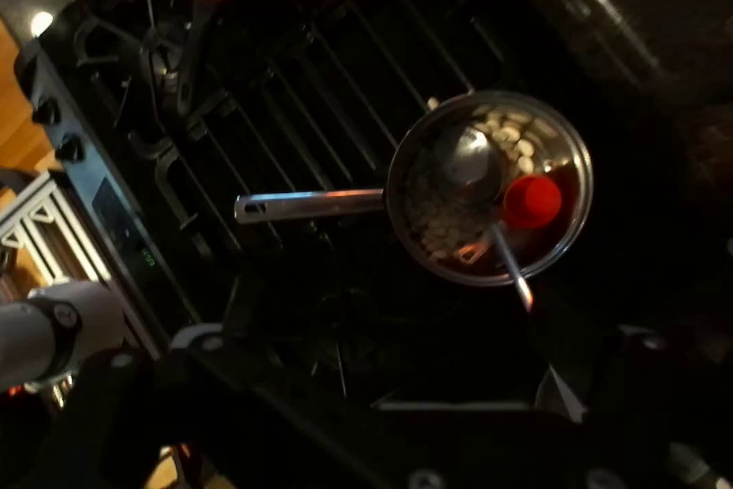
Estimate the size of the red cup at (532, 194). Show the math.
Physical size ≈ 5.3 cm
Endpoints: (532, 175), (532, 228)
Apparent size = 228 - 175 = 53 px
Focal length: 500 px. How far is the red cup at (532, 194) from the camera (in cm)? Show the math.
Depth = focal length · physical size / apparent size = 500 · 5.3 / 53 = 50.0 cm
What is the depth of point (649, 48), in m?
0.529
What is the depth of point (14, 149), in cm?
185.1
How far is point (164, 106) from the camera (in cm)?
69.0
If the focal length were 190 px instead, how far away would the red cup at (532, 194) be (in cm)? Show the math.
Depth = focal length · physical size / apparent size = 190 · 5.3 / 53 = 19.0 cm
